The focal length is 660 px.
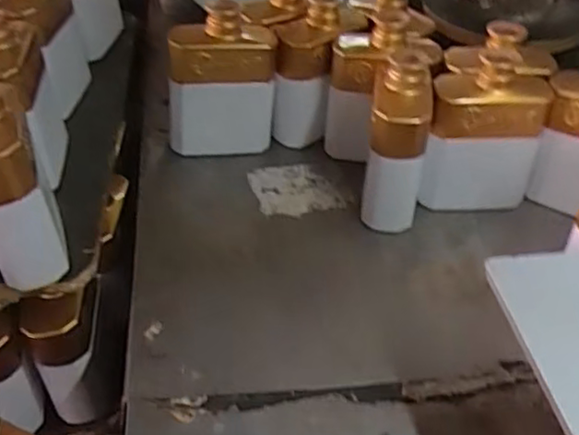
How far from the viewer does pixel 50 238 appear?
22.32 inches

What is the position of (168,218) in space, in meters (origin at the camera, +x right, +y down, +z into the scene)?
(-0.124, 0.001, 0.681)

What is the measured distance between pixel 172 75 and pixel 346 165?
224 mm

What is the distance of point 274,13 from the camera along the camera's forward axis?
30.54 inches

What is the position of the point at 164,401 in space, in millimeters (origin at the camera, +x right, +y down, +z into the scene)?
(-95, 140, 511)

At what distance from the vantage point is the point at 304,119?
2.550ft

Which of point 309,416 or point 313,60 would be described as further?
point 313,60

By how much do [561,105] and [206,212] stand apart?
1.198 ft

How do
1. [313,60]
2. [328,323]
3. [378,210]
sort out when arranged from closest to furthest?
[328,323] → [378,210] → [313,60]

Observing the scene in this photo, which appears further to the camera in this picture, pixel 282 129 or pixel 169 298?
pixel 282 129

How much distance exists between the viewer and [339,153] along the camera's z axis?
30.83 inches

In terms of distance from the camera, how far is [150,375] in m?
0.532

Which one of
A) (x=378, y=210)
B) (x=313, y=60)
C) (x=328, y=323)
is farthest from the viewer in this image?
(x=313, y=60)

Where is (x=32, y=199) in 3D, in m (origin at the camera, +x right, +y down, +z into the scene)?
(-0.209, -0.015, 0.540)

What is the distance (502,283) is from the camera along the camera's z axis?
18.21 inches

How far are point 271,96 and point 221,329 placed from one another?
29.7 cm

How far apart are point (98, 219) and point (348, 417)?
307mm

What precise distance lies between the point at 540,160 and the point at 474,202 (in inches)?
3.14

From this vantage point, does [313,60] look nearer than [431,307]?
No

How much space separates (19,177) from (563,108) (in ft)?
1.602

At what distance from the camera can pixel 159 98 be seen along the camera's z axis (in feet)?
2.959

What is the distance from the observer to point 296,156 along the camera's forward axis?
2.600 ft

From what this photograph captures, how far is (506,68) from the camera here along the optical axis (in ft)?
1.986
